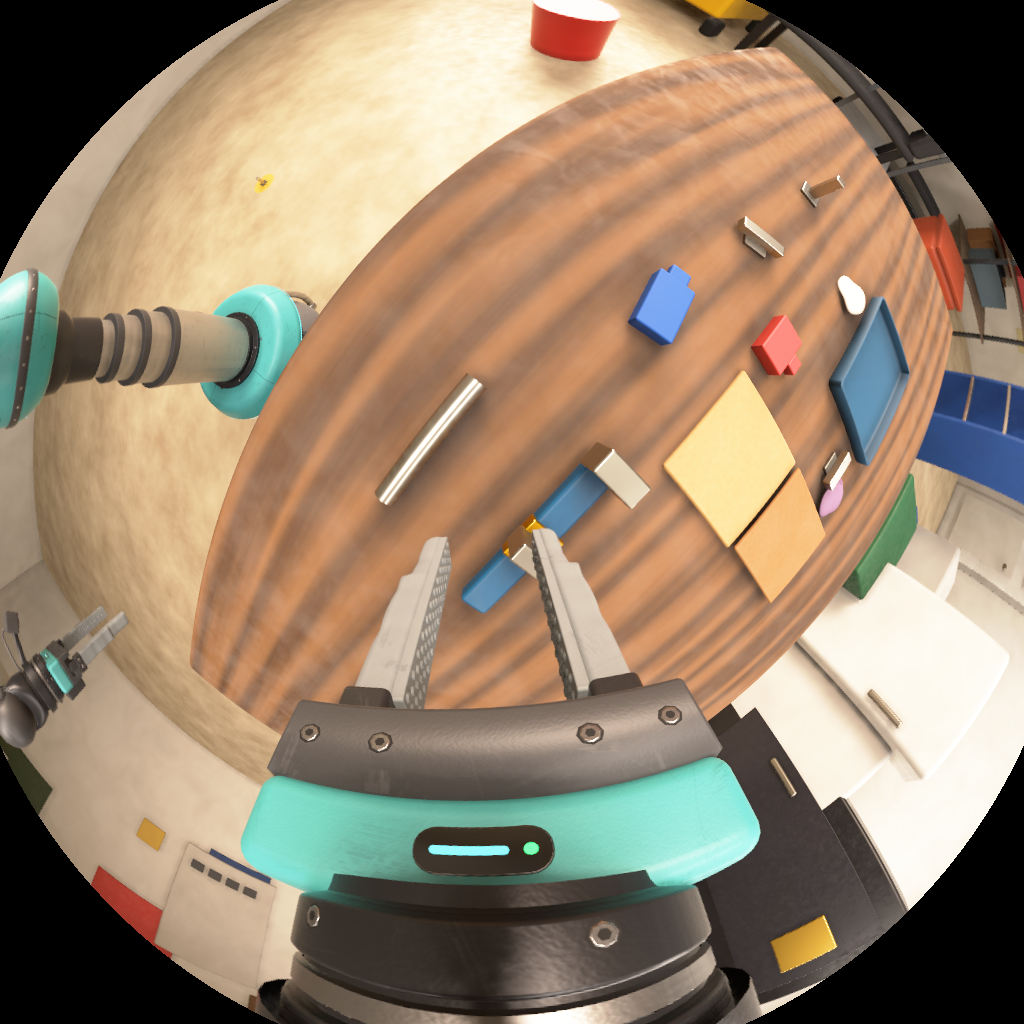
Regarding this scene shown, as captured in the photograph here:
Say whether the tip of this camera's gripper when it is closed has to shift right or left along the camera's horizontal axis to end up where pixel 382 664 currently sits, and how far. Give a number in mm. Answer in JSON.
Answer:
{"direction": "left", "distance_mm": 24}

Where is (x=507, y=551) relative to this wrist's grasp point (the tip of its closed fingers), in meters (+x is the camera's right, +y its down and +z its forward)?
(0.007, 0.011, 0.084)

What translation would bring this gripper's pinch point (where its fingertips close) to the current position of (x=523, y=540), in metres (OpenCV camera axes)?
(0.018, 0.001, 0.055)

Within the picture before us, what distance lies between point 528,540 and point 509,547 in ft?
0.050

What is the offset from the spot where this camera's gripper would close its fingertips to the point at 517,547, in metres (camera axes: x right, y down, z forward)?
(0.014, 0.005, 0.054)

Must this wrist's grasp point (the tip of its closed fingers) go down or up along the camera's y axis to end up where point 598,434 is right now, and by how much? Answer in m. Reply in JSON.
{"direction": "up", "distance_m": 0.077}

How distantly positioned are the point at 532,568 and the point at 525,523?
0.135ft

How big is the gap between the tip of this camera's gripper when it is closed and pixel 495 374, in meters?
0.131

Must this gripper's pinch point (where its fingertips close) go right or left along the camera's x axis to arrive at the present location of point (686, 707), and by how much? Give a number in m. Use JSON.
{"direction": "right", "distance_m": 0.043}

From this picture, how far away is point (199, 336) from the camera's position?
0.386 m

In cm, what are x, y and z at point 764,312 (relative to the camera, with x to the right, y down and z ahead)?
(23.2, -18.3, 21.2)

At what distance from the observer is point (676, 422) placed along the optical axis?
24.6cm

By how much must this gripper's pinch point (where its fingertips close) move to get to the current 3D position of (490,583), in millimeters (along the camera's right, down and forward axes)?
(-7, 39, 97)

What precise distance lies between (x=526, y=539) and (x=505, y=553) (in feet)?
0.105

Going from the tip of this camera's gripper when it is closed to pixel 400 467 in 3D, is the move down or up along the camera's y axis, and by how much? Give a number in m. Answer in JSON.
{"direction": "up", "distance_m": 0.049}

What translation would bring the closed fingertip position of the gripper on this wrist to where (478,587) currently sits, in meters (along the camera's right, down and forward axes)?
(-0.016, 0.042, 0.098)

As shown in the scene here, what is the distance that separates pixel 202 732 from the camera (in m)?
1.746

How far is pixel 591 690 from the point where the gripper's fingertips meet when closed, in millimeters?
105

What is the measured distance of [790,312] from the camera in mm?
210

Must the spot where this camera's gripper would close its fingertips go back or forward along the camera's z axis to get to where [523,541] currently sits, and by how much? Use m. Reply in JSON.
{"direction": "forward", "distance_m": 0.054}
